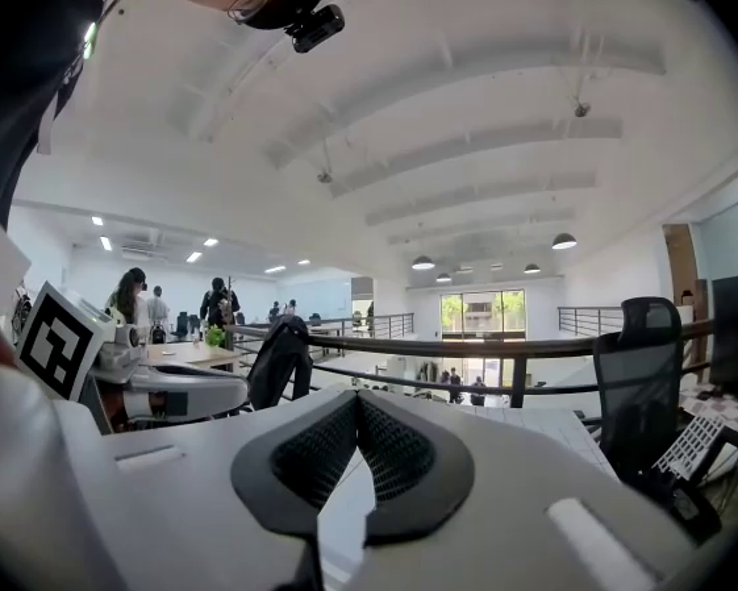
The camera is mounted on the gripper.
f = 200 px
- depth at point x=241, y=150: 6.8 ft
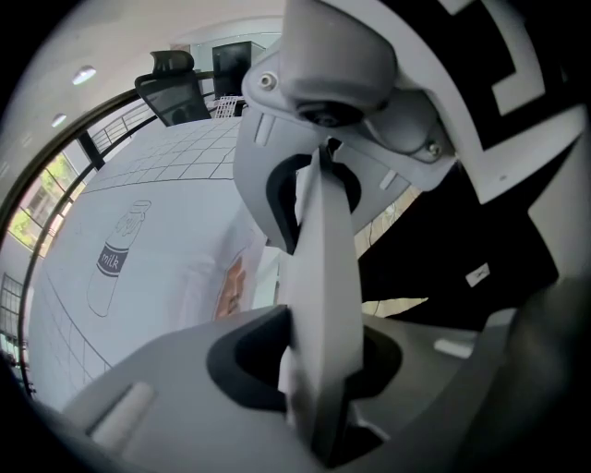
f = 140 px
- depth at point x=230, y=250: 0.5 ft
